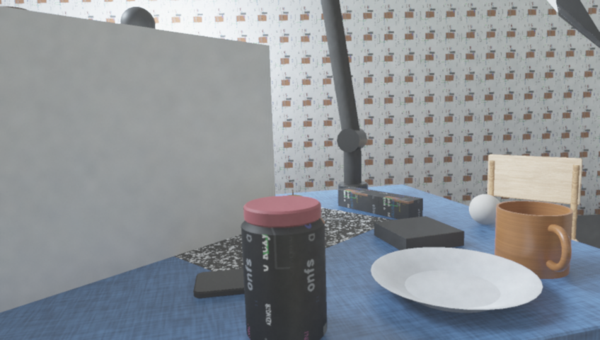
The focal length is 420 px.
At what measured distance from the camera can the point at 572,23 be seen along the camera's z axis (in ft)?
2.872

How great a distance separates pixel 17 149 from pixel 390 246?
53.4cm

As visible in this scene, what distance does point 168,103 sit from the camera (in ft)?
2.111

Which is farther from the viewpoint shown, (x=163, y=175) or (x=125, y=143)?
(x=163, y=175)

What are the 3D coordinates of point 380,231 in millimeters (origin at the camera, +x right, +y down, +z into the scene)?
(137, 106, 722)

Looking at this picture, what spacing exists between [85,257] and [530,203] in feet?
2.051

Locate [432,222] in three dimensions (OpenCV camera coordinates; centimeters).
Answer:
(22.8, 9.1, 72.5)

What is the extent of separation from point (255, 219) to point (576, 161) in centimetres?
209.5

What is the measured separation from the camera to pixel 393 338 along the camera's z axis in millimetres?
410

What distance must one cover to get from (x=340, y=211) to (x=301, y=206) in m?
0.551

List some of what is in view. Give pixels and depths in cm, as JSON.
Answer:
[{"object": "mug", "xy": [535, 236], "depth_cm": 53.4}, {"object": "ball", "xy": [484, 209], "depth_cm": 76.7}, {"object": "box", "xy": [418, 233], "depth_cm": 66.6}, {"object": "jar", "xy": [284, 268], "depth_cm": 37.5}]

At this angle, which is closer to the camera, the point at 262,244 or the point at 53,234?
the point at 262,244

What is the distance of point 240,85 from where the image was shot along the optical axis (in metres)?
0.755

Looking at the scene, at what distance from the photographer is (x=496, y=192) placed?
2.249m

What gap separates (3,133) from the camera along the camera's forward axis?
1.582ft

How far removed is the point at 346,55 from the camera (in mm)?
1043

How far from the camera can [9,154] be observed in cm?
48.8

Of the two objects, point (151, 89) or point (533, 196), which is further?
point (533, 196)
